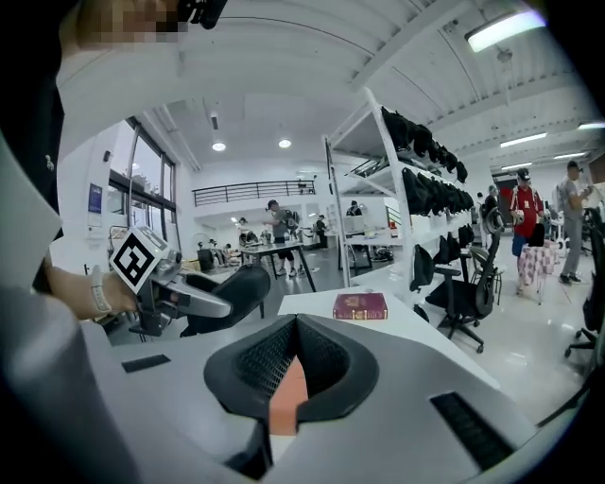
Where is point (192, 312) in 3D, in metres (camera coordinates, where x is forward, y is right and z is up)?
(0.156, -0.148, -0.099)

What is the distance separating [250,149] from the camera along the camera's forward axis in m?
5.261

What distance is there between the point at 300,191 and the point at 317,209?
3.524 ft

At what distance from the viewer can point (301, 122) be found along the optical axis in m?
4.448

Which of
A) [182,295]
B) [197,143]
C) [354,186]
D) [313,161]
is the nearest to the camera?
[182,295]

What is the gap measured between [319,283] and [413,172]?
201.2 centimetres

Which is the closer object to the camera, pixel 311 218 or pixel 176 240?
pixel 176 240

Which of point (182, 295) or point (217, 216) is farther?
point (217, 216)

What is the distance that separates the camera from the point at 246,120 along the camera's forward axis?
156.14 inches

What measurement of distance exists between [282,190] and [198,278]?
6.047m

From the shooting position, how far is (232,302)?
0.644 feet

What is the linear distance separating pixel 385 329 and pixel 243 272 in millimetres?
524

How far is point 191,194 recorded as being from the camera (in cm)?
484.0

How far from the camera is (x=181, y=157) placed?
4026mm

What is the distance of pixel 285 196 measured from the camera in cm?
580.7

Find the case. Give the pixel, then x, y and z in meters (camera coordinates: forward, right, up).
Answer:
(236,291), at (0.204, -0.098, -0.079)

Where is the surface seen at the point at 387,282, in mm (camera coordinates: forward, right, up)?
(1017, 689, -334)

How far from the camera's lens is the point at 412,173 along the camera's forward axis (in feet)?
1.985
